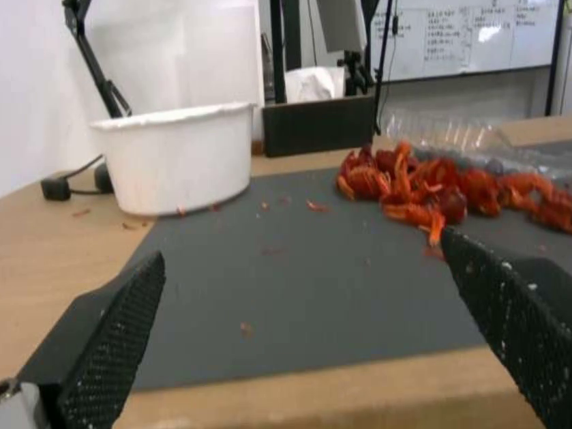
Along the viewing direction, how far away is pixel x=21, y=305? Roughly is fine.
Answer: 264 mm.
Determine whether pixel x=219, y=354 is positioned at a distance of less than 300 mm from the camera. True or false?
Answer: True.
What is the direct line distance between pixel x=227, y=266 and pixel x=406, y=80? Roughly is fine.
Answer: 2550 mm.
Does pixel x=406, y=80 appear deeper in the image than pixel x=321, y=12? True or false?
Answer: True.
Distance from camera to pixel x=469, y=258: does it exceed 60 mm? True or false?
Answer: True.
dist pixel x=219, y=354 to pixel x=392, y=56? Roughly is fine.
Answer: 2582 mm.
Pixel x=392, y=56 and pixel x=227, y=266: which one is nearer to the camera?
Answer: Pixel x=227, y=266.
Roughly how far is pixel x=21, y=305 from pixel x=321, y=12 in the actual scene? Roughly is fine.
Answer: 1538 mm.
